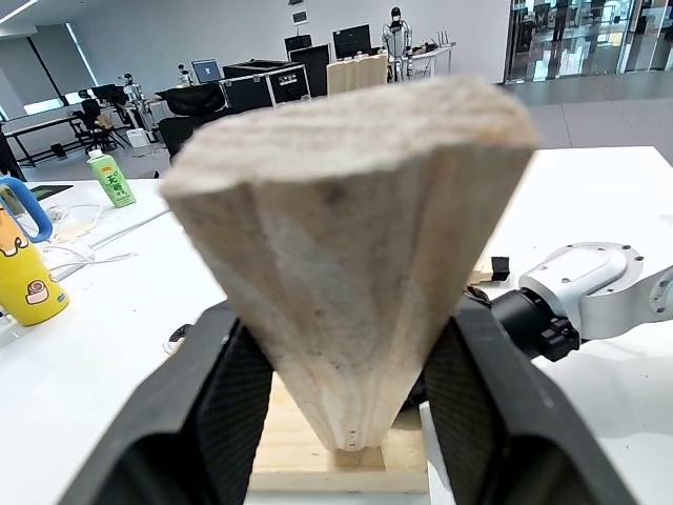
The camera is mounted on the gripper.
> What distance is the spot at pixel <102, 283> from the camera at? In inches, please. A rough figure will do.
20 in
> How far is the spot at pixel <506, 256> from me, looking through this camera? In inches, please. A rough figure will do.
16 in
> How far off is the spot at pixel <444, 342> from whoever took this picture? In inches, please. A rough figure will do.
3 in
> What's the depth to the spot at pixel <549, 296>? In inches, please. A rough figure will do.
8 in
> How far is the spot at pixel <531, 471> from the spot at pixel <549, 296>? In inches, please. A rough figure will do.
8 in
